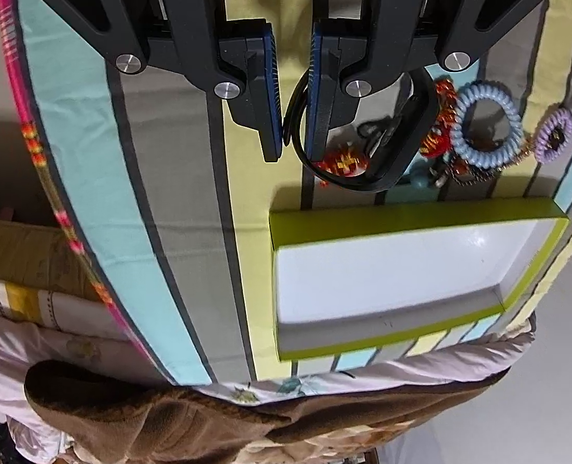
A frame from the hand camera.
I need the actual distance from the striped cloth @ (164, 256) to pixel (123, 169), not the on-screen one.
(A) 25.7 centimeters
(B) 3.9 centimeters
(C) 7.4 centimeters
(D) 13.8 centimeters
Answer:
C
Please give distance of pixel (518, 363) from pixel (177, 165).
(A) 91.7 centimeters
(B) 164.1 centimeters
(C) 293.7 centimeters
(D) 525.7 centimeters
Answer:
B
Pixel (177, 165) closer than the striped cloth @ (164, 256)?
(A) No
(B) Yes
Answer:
B
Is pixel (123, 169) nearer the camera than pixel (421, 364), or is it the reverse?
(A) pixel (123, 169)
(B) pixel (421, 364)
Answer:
A
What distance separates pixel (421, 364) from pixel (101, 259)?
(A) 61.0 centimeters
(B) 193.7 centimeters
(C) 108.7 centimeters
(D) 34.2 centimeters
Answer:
A
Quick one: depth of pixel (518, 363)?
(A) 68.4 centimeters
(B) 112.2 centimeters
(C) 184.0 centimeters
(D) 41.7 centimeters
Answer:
B
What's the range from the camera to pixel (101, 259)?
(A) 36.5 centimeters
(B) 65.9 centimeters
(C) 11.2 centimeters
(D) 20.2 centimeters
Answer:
D
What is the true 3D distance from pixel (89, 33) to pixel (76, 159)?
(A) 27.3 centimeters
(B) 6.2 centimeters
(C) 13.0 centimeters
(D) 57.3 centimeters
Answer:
C
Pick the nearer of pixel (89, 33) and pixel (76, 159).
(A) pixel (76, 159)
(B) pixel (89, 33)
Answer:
B
